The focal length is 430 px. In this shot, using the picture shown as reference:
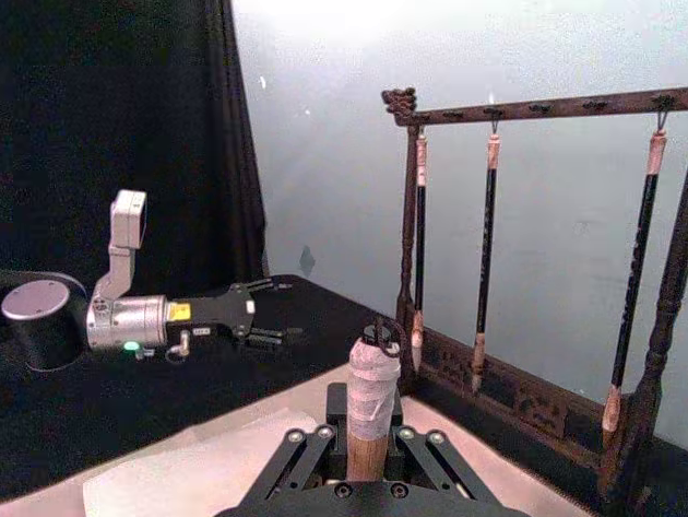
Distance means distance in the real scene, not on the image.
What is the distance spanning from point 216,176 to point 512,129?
76.8 centimetres

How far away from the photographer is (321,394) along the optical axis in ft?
1.831

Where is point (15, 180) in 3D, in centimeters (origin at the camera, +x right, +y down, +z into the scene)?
(-64.3, -15.2, 83.2)

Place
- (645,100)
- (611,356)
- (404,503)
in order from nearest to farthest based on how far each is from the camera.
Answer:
(404,503), (645,100), (611,356)

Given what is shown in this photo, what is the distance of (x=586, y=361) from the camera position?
51.0 centimetres

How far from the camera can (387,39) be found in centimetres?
66.3

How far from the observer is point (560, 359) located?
536mm

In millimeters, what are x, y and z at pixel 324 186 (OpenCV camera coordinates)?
(-39, -147, 880)

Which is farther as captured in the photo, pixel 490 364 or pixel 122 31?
pixel 122 31

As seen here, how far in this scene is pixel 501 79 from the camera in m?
0.527

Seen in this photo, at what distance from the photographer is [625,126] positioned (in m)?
0.429

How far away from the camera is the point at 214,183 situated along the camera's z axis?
1080 millimetres

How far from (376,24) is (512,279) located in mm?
446

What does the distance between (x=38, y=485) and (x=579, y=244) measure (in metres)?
0.623

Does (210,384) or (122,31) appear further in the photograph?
(122,31)

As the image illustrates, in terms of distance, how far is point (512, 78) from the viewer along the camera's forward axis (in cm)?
51.5

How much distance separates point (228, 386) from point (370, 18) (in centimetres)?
60.0

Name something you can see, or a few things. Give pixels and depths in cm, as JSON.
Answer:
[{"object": "brush", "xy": [372, 401], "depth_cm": 12.0}]
